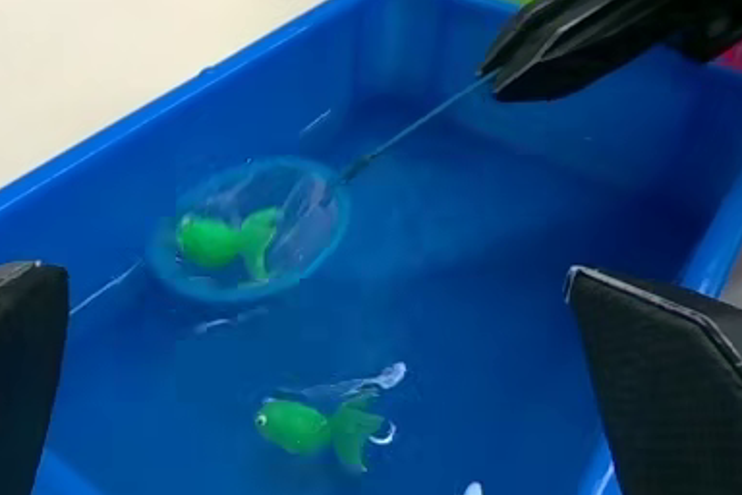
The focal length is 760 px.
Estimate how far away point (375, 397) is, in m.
0.246
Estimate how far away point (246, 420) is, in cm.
24.3
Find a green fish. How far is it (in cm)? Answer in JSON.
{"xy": [292, 426], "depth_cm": 23.5}
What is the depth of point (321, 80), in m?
0.344
